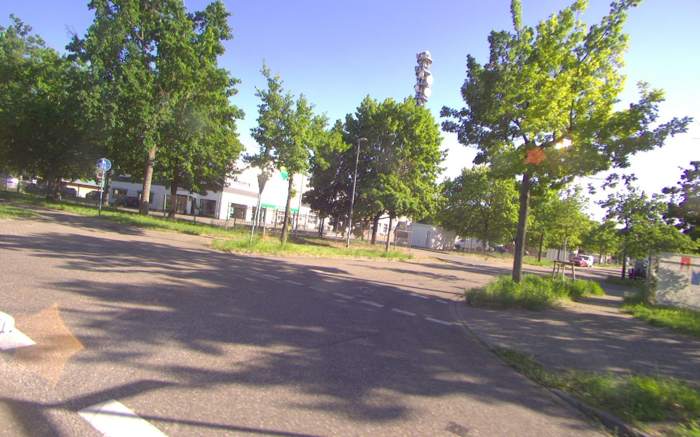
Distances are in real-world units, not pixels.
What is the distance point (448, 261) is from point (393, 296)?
19.0 metres

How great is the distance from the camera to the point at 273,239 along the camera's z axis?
67.4 ft

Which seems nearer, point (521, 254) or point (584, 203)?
point (521, 254)

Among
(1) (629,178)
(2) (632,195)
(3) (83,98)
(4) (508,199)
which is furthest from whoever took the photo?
(4) (508,199)

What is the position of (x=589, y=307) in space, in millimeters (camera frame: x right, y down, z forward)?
(6562, 2101, 9921)

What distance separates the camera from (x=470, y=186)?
41.4 m

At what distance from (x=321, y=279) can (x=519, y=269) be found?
236 inches

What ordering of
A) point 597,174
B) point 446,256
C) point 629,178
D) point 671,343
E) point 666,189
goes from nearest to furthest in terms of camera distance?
point 671,343
point 629,178
point 597,174
point 666,189
point 446,256

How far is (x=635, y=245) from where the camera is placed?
12202 mm

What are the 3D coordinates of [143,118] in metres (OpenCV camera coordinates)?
(-10.22, -5.19, 17.71)

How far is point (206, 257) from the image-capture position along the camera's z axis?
11.5 metres

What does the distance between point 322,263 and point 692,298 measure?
1204 cm

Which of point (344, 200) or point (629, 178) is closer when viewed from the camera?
point (629, 178)

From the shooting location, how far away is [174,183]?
26507 mm

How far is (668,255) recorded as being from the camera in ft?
36.9

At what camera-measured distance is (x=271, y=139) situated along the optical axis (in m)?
15.7

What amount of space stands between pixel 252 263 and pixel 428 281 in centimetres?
617

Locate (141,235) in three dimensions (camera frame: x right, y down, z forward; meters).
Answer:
(-8.71, 0.26, 14.91)

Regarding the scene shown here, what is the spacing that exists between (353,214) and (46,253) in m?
19.1

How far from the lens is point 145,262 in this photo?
8936mm

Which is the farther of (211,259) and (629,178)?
(211,259)

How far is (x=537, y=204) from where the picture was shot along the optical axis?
1679 inches

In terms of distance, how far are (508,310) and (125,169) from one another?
30.7 metres
